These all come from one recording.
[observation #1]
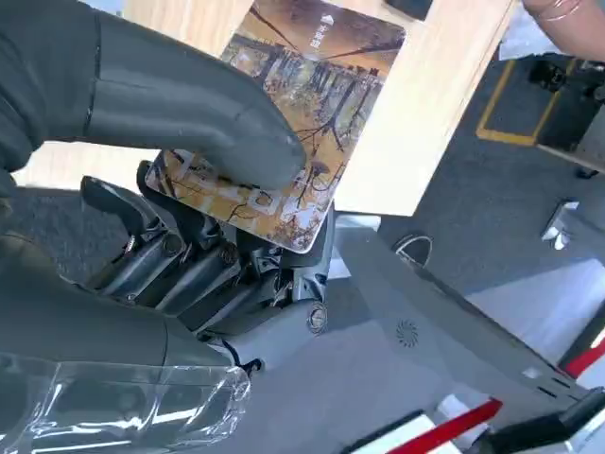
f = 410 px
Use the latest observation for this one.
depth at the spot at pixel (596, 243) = 2.54m
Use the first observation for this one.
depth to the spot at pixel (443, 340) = 1.27m
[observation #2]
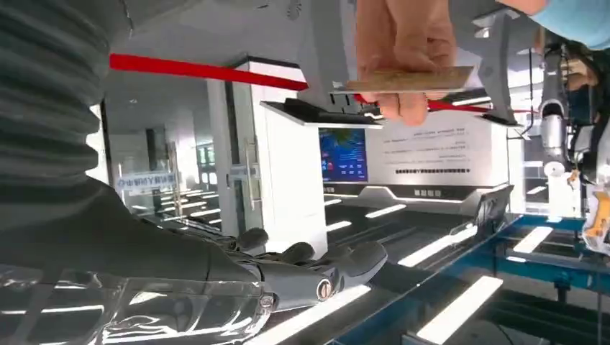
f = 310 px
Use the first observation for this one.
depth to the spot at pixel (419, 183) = 0.55m
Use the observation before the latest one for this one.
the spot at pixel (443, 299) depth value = 1.38m
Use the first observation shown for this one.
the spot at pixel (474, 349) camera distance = 1.21m
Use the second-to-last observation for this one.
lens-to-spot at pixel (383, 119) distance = 0.45m
